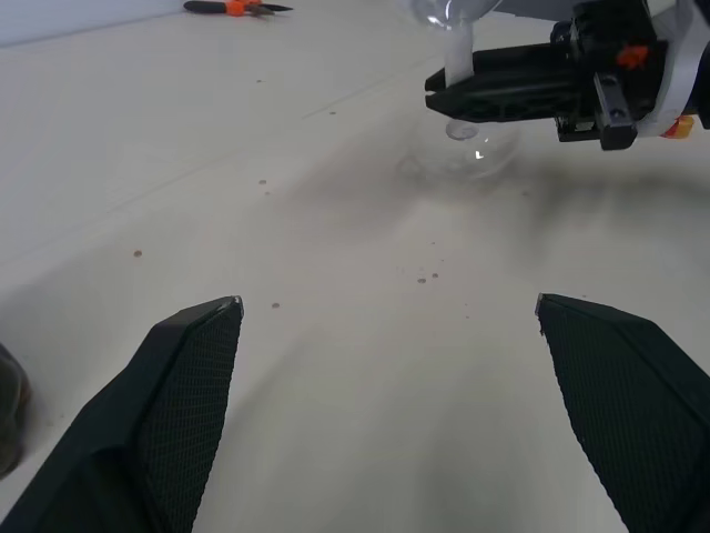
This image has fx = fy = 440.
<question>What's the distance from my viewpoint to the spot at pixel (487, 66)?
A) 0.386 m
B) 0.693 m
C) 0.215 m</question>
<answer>C) 0.215 m</answer>
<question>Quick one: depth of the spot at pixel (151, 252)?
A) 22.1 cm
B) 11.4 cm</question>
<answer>A) 22.1 cm</answer>
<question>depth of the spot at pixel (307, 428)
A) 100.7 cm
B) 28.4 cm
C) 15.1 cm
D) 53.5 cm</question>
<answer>C) 15.1 cm</answer>
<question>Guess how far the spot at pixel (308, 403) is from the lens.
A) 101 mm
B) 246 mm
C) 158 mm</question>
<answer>C) 158 mm</answer>
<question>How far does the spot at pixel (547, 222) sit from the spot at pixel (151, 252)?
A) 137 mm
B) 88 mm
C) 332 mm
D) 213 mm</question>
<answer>D) 213 mm</answer>
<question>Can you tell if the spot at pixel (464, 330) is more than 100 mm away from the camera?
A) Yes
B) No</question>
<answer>A) Yes</answer>
